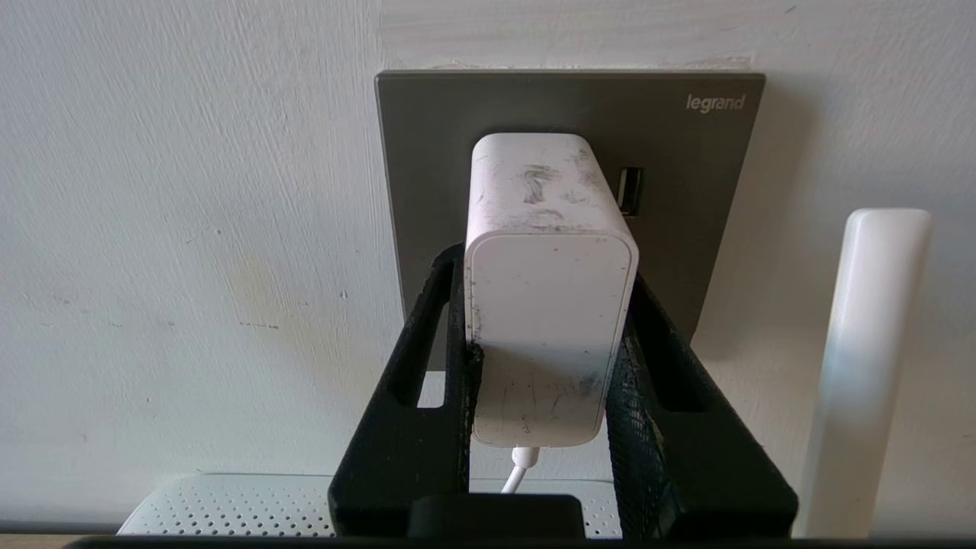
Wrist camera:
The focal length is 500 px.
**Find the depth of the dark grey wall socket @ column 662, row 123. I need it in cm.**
12.1 centimeters.

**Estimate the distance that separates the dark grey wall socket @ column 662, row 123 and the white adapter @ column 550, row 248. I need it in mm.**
58 millimeters.

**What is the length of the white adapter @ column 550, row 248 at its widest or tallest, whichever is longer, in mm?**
74 millimeters.

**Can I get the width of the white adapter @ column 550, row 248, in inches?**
1.2 inches.

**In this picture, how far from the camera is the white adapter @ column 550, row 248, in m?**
0.086 meters.

